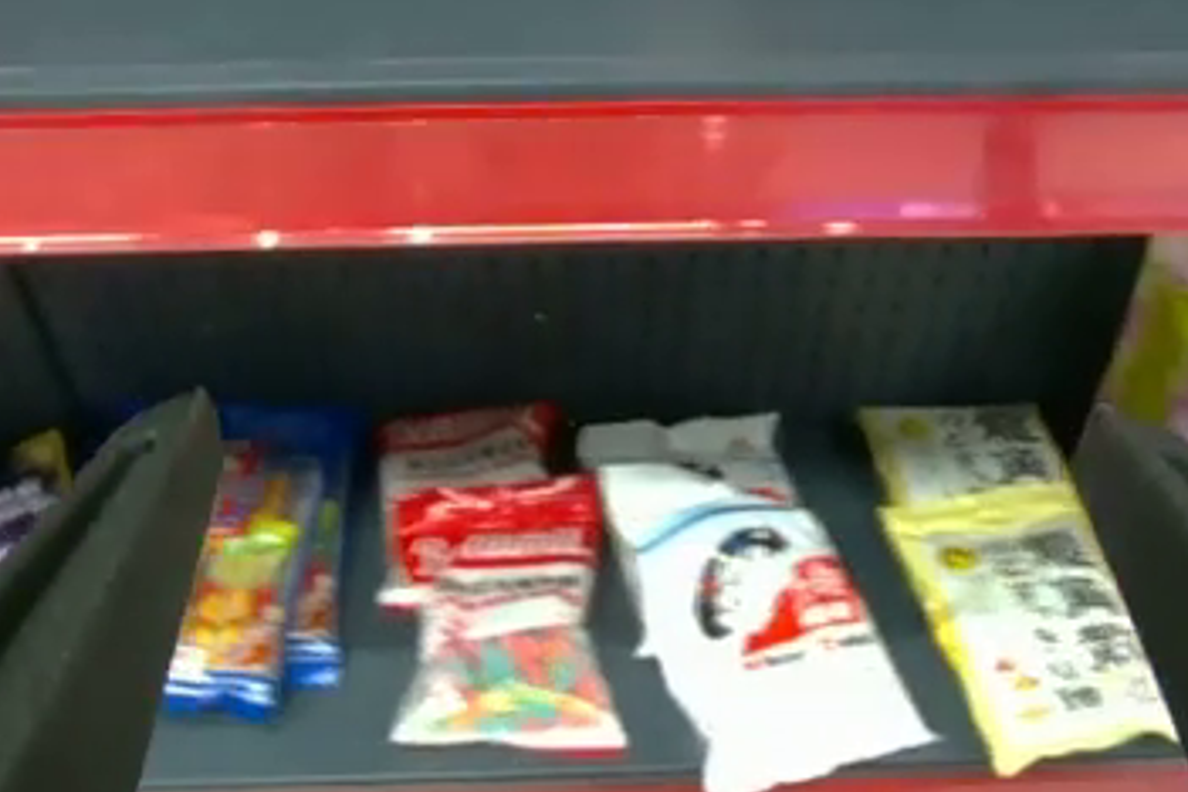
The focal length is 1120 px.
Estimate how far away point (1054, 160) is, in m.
0.315
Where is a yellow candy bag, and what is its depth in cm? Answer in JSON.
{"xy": [1000, 553], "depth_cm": 67.2}
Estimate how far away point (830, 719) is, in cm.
58.3
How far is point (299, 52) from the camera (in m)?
0.326
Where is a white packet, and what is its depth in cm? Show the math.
Position in the image: (783, 682)
Edge pixels: (717, 480), (822, 774)
Size in the image = √((822 − 717)² + (774 − 480)²) = 312 px
True size ≈ 17.2 cm
Distance = focal length × true size / size in the image = 1120 × 17.2 / 312 = 61.7 cm
